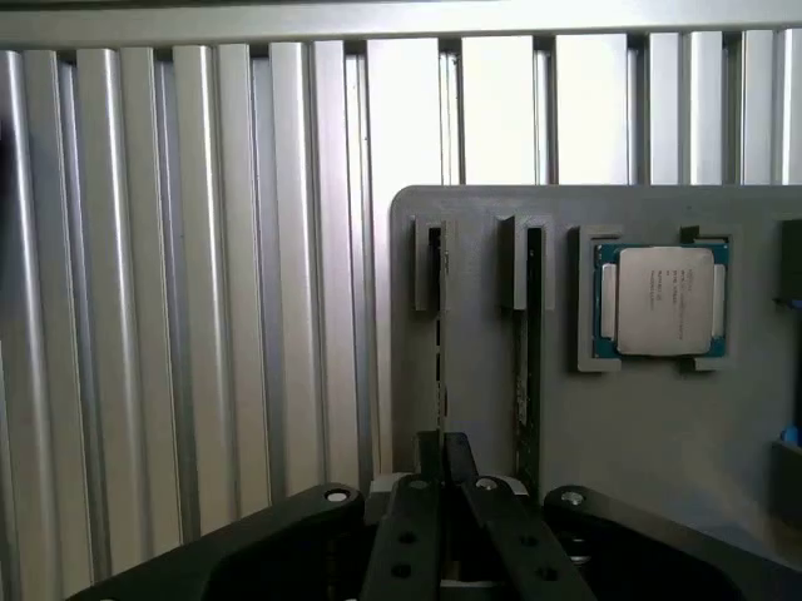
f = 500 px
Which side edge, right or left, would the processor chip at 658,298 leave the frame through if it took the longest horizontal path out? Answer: left
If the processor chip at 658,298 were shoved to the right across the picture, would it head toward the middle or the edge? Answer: the edge
